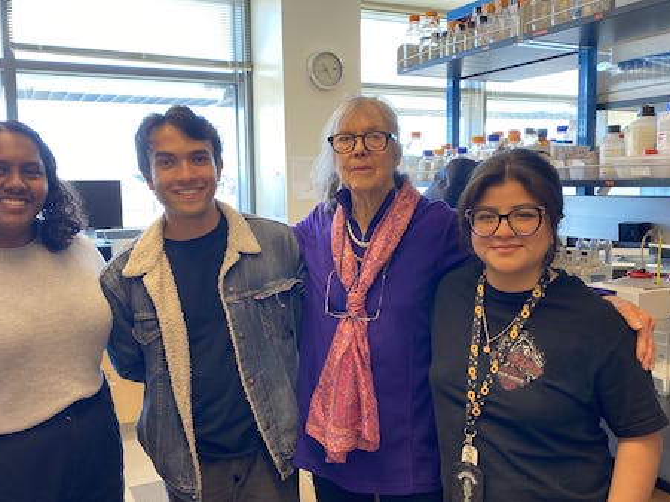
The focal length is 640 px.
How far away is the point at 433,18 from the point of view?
2.69m

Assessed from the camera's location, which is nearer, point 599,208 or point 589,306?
point 589,306

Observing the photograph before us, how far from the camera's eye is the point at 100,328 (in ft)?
4.87

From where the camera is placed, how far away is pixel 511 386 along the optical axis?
1144mm

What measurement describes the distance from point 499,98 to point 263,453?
13.4 feet

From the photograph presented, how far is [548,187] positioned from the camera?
1.15 meters

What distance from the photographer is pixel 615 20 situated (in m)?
1.91

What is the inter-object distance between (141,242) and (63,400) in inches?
15.3

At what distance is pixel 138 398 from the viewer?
12.1ft

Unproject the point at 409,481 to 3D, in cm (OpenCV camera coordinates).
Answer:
(16, 49, 136)

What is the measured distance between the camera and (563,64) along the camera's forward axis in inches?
103

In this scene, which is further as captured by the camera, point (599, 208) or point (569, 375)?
point (599, 208)

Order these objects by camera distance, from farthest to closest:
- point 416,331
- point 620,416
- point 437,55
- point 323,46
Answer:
point 323,46 → point 437,55 → point 416,331 → point 620,416

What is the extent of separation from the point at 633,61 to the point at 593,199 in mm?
522

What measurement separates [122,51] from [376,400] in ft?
12.6

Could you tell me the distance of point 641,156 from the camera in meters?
1.85

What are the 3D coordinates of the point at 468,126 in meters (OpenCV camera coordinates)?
(0.75, -0.70, 3.60)

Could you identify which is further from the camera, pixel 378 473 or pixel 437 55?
pixel 437 55

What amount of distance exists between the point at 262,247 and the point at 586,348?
0.81 metres

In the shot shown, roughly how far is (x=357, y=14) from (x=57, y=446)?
147 inches

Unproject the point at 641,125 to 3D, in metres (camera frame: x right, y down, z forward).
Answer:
(0.92, -0.38, 1.91)

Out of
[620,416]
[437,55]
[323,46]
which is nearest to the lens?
[620,416]

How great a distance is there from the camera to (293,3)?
425 centimetres
